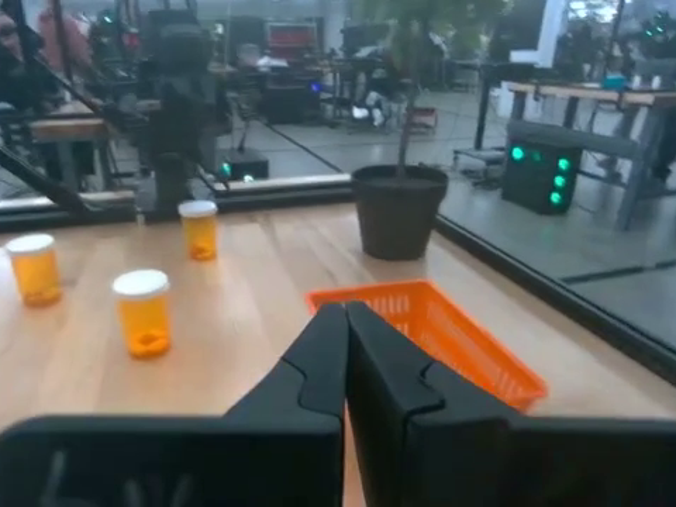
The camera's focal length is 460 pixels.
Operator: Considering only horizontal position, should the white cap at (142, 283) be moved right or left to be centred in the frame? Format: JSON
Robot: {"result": "right"}
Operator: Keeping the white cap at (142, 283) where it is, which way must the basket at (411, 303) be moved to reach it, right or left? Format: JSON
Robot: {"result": "left"}
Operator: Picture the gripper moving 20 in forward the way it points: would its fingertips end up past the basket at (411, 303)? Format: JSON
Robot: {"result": true}
